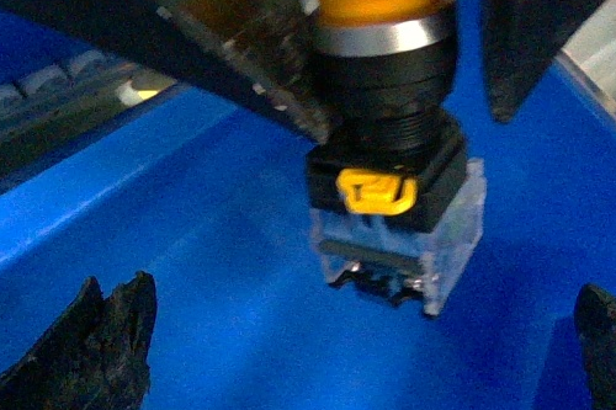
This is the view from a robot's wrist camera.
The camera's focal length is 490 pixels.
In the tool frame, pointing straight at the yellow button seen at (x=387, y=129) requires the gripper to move up.
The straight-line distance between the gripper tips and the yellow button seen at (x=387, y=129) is 34 mm.
